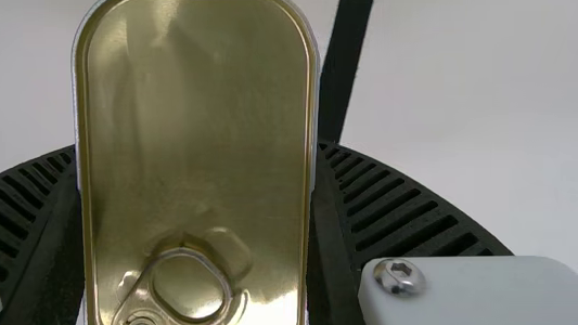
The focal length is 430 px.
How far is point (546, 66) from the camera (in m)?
0.240
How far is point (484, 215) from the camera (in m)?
0.240
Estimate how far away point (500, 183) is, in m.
0.240
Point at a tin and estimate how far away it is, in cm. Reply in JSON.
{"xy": [192, 99], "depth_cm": 9.3}
